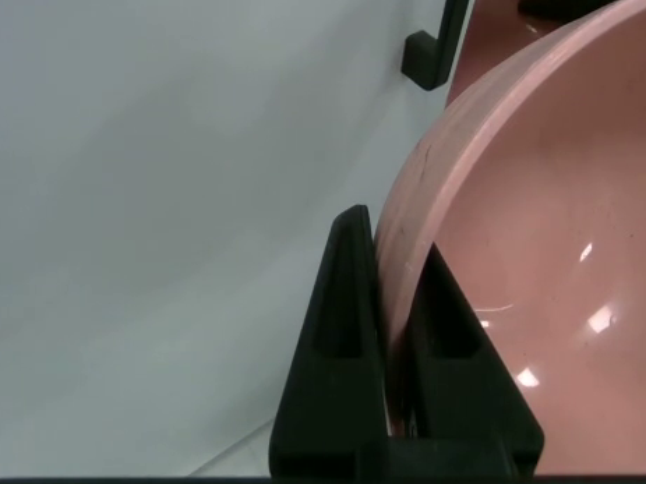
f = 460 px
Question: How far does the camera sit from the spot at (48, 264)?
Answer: ~17.6 cm

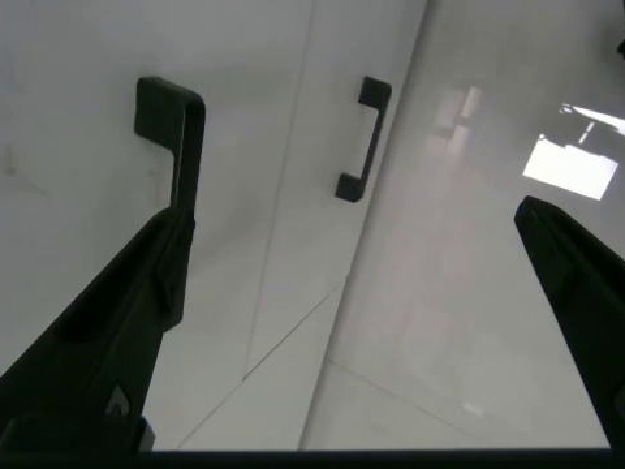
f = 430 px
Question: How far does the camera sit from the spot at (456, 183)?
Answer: ~52.9 cm

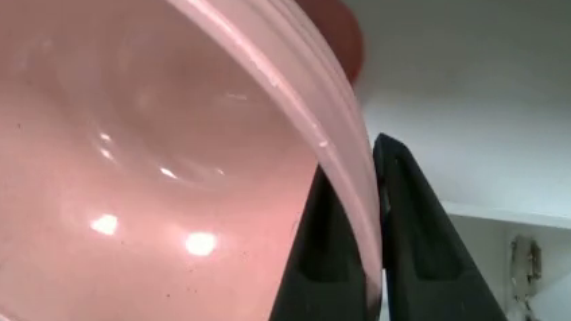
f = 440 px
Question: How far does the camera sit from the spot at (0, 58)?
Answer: ~14.1 cm

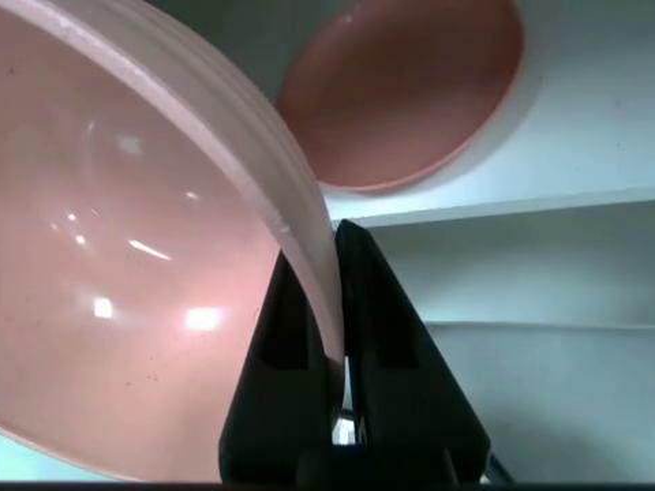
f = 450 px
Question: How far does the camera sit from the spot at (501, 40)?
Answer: ~25.0 cm

